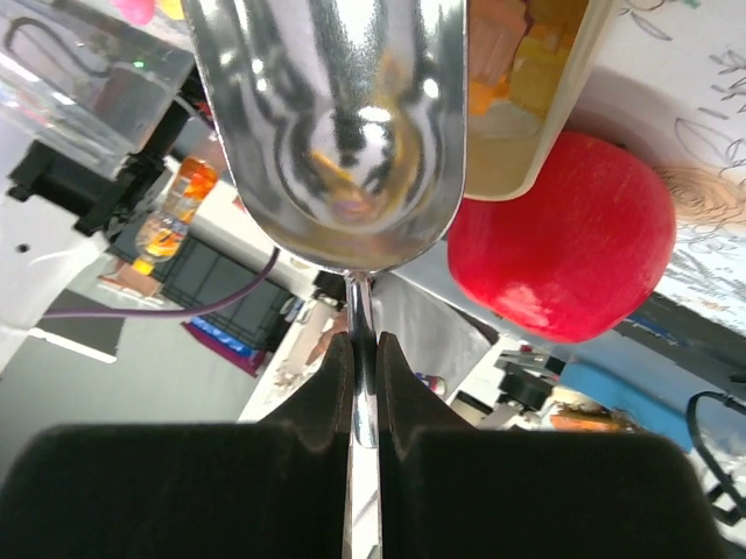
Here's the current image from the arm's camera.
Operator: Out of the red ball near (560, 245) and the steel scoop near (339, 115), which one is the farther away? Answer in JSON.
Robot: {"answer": "red ball"}
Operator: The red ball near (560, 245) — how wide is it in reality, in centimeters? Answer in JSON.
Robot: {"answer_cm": 5.9}
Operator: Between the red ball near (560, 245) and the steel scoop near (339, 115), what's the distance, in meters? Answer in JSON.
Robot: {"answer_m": 0.079}
